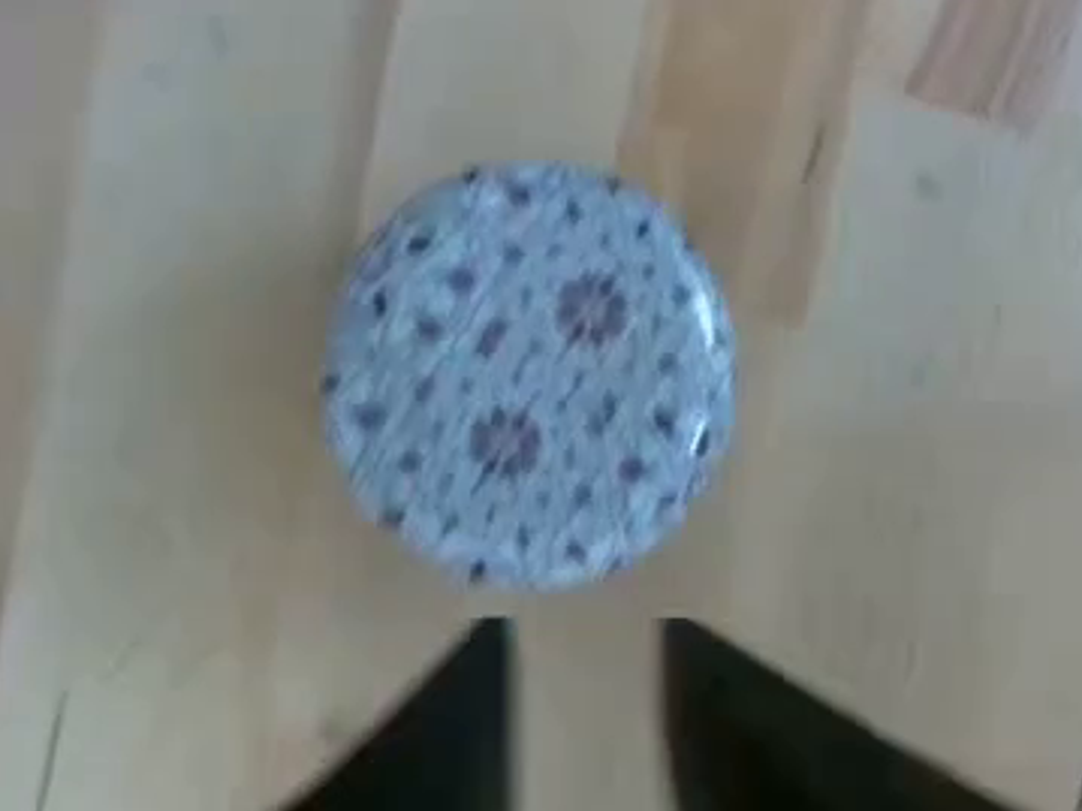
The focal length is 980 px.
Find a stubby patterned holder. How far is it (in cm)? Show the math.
Location: (528, 375)
Edge pixels: (527, 164), (527, 586)
Apparent size = 586 - 164 = 422 px
True size: about 5.1 cm
Distance = focal length * true size / apparent size = 980 * 5.1 / 422 = 11.8 cm
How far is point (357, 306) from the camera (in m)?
0.116
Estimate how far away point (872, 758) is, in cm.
7.2
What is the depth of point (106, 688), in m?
0.170
